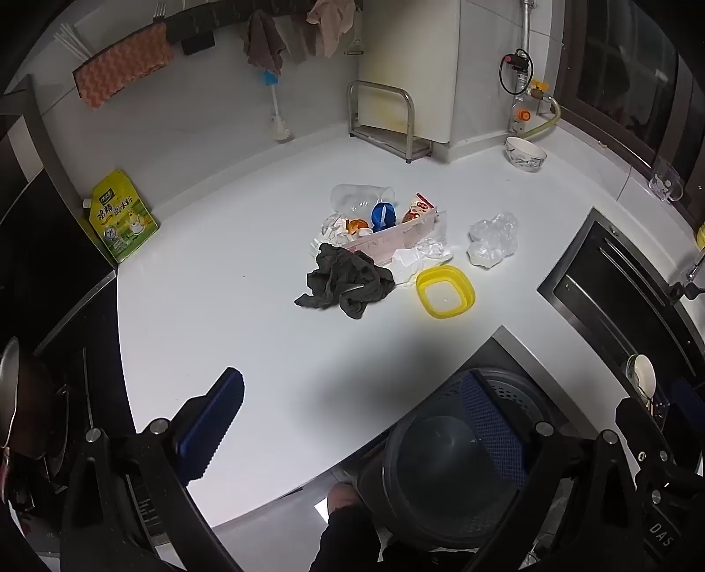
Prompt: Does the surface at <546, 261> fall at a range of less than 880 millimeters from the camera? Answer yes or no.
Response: yes

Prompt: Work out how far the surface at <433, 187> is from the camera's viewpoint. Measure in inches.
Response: 18.7 inches

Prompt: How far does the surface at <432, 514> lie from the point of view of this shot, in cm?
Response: 34.6 centimeters

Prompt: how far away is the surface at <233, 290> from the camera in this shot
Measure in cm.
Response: 35.7 centimeters

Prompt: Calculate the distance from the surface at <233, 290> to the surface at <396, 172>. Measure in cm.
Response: 39.0 centimeters

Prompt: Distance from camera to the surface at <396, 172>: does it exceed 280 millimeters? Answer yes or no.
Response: yes

